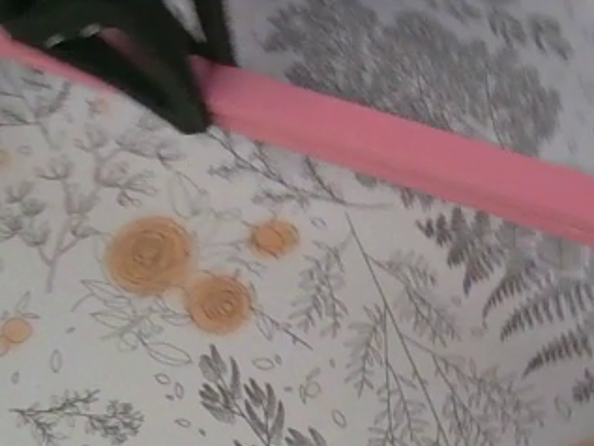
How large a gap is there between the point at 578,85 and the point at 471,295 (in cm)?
12.7

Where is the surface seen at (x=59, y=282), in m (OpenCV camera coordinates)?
(-0.105, 0.027, 0.360)

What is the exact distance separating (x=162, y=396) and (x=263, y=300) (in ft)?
0.193

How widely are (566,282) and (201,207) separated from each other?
0.166 meters

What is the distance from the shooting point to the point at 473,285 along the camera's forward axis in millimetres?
343

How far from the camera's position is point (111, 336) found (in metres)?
0.344

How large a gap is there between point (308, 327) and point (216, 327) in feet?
0.129

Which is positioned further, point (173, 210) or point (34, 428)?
point (173, 210)

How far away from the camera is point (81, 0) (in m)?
0.264

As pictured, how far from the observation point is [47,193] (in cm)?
38.4

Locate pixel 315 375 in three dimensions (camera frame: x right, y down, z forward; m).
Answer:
(0.008, 0.063, 0.328)

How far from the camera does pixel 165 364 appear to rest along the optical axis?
0.335 metres

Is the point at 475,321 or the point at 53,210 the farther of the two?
the point at 53,210

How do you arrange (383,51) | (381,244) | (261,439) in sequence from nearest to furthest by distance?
(261,439), (381,244), (383,51)

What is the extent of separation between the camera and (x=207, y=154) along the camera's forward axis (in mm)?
389

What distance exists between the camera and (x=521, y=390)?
1.043 ft

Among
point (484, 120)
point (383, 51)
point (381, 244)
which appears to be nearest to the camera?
point (381, 244)

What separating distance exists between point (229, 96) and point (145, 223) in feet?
0.268

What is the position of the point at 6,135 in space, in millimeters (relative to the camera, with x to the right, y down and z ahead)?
(-141, -41, 403)

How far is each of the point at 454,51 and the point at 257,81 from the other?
0.130 meters

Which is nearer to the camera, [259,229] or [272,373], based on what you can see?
[272,373]

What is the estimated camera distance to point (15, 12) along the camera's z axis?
279 millimetres

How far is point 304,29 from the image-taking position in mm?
425
